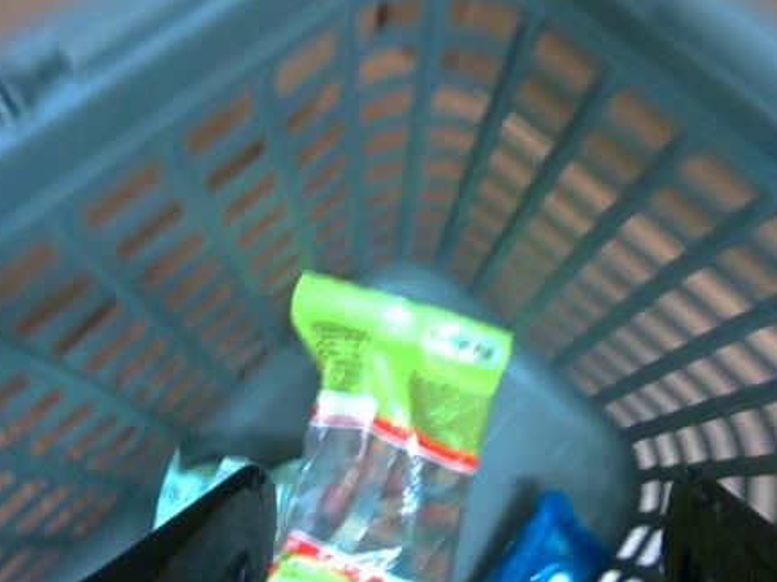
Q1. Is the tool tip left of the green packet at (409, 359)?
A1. no

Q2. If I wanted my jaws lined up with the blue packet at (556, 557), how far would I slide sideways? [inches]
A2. Best guess: 2 inches right.

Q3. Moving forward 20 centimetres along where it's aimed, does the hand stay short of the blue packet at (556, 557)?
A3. no

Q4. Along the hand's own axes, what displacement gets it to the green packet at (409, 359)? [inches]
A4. Go 1 inch left, 4 inches down and 8 inches forward.

